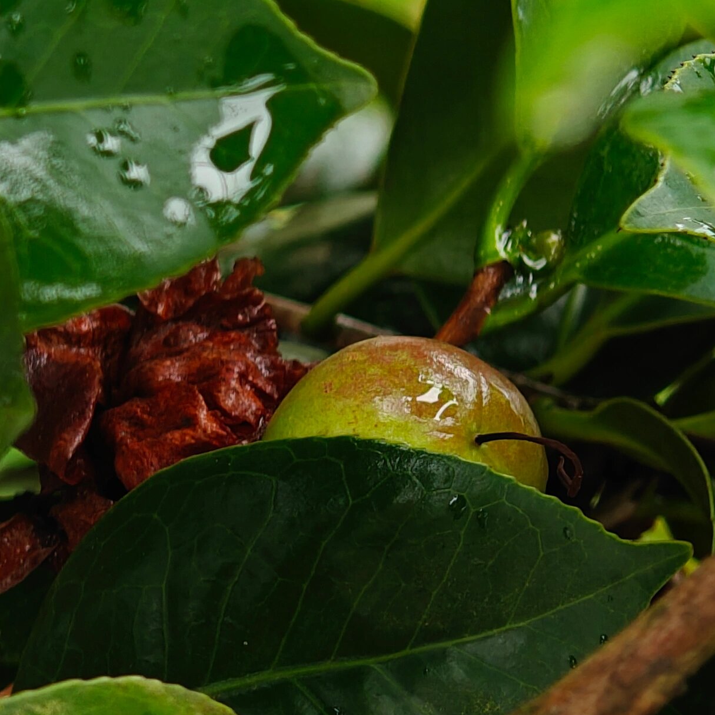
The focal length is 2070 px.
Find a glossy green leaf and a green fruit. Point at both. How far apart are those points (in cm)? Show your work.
Glossy green leaf: pixel (342, 606), depth ≈ 21.4 cm
Green fruit: pixel (416, 402), depth ≈ 22.2 cm
Gap across the image ≈ 2.2 cm
Depth gap = 22.2 − 21.4 = 0.8 cm
Total distance = √(gap across the image² + depth gap²) = √(2.2² + 0.8²) = 2.3 cm
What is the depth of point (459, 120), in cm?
28.0
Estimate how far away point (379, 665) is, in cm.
21.3
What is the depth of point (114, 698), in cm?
19.0
